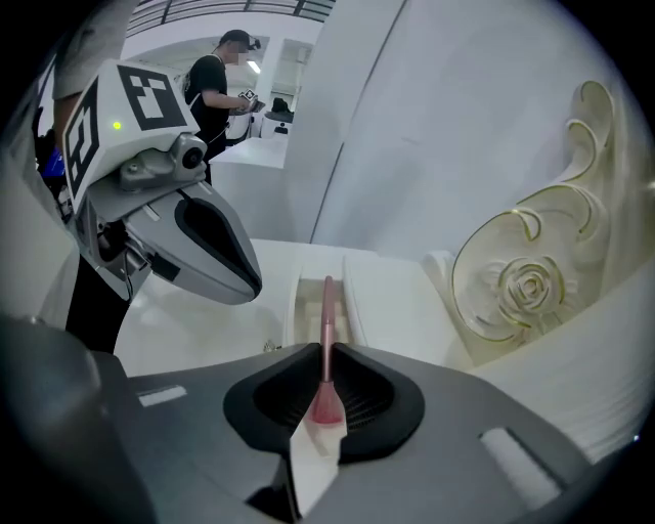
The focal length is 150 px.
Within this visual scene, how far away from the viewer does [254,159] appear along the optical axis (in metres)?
0.648

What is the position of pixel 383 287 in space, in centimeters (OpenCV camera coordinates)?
(5.9, 2.4, 15.9)

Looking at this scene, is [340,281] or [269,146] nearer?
[340,281]

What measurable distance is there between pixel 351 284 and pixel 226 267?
0.109 metres

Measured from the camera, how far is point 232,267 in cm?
10.2

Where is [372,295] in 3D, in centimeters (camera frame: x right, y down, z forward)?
(4.3, 3.0, 14.7)

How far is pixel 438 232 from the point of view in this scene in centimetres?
21.8

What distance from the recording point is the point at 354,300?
0.137 m

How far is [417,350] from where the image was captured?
0.384 feet

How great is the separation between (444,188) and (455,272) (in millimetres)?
154

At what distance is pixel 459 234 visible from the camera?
7.21 inches

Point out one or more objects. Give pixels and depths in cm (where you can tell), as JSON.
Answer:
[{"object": "slim pink makeup brush", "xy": [328, 308], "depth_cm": 12.7}, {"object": "person", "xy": [217, 76]}]

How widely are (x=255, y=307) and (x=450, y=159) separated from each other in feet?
1.276

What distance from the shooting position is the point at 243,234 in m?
0.128

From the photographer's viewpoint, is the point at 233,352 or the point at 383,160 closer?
the point at 233,352

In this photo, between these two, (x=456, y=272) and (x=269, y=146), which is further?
(x=269, y=146)

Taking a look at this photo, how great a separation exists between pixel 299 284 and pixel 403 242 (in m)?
0.234

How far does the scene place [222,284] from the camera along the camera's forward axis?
0.090m
